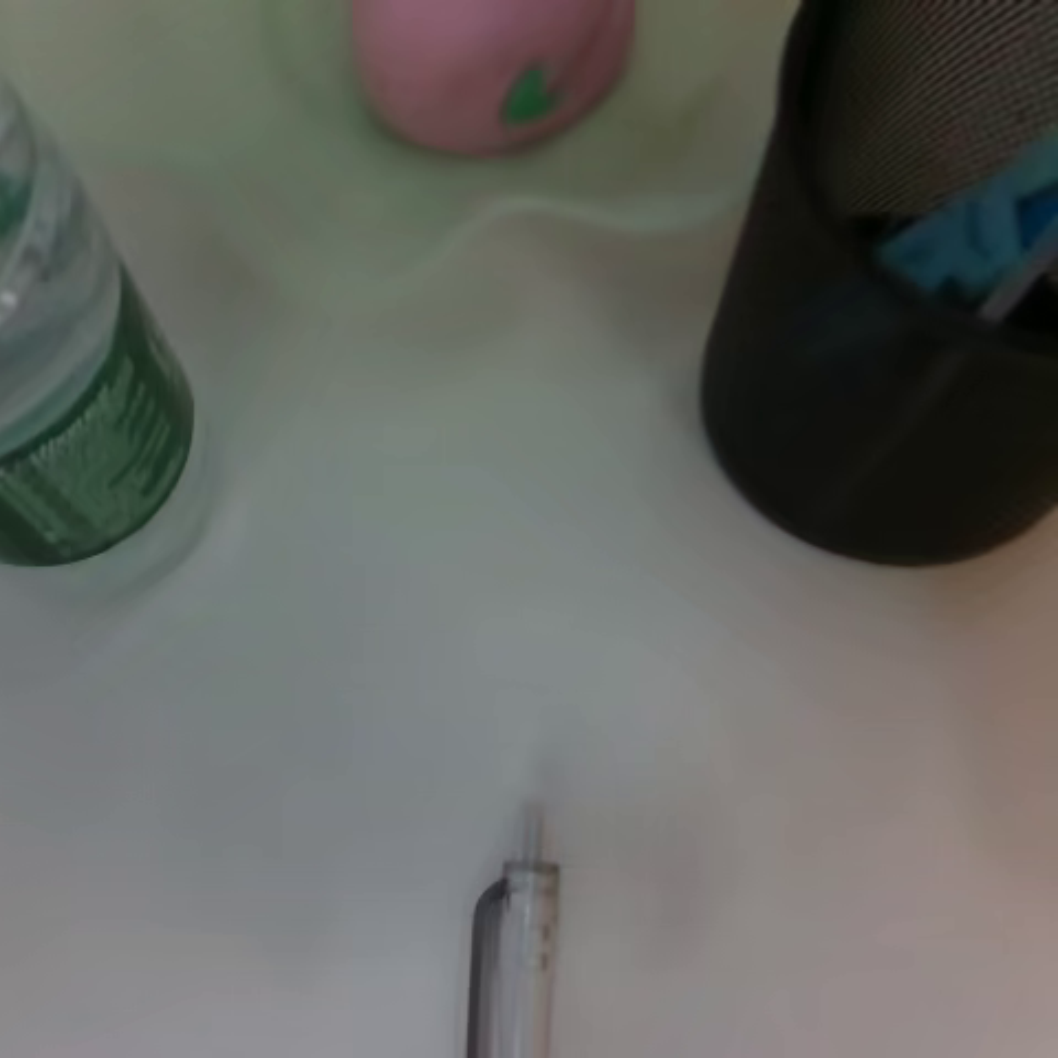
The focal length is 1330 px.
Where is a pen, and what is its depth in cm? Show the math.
Location: (512, 957)
Edges: (471, 929), (559, 936)
Apparent span = √((559 - 471)² + (936 - 929)²) = 88 px
Real span ≈ 1.7 cm
Depth = focal length · real span / apparent span = 1330 · 1.7 / 88 = 25.7 cm
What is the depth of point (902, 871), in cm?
25.8
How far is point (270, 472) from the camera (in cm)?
30.0
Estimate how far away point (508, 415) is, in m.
0.30
